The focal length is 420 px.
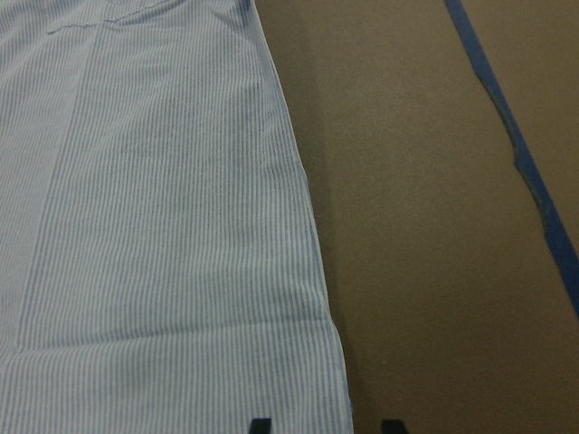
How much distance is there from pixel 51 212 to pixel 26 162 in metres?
0.050

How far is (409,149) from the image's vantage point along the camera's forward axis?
8.92 inches

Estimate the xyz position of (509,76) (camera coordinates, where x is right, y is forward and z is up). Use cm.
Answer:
(12.5, 23.7, 7.9)

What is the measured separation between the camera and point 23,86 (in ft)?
1.000

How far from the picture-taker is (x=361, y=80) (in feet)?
0.835

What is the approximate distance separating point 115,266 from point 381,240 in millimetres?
139

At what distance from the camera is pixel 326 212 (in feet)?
0.714

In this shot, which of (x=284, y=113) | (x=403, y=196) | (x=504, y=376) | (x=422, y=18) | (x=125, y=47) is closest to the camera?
(x=504, y=376)

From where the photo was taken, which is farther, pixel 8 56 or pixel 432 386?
pixel 8 56

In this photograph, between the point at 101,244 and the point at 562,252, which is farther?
the point at 101,244

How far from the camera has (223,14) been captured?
302 mm

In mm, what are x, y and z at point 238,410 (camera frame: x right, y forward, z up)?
(-22, 179, -83)

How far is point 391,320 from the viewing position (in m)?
0.188

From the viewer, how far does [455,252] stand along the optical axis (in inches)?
7.74

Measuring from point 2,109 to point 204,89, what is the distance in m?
0.152

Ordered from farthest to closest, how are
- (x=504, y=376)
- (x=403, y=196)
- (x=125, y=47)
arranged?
(x=125, y=47), (x=403, y=196), (x=504, y=376)

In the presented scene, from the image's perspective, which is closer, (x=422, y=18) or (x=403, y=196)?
(x=403, y=196)

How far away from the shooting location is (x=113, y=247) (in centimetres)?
22.9

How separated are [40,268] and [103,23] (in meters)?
0.198

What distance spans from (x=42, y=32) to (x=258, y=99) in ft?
0.677

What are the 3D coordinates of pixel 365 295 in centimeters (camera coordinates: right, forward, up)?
(3.5, 19.5, -3.7)

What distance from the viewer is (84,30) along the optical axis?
321 mm

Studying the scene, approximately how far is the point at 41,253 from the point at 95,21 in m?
0.195
